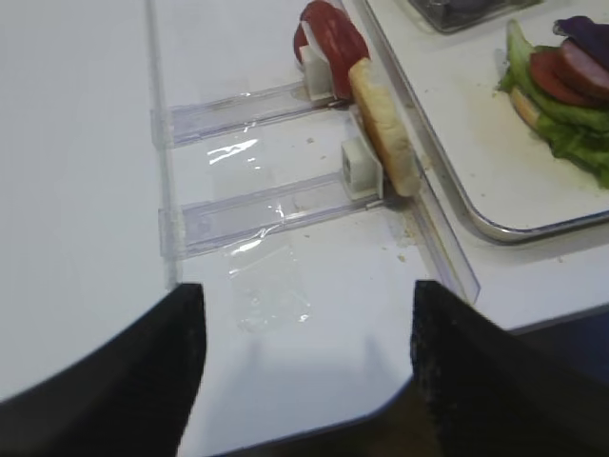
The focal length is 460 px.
Q1. would 9.2 cm of forward travel leave the gripper short of the purple cabbage
A) No
B) Yes
A1. B

Q2. left or right for the purple cabbage
A) right
B) left
A2. A

Q3. Tell me the up/down offset of the purple cabbage relative to the end effector's line of sight in the wrist image.
A) up by 6.2 cm
B) down by 6.2 cm
A3. A

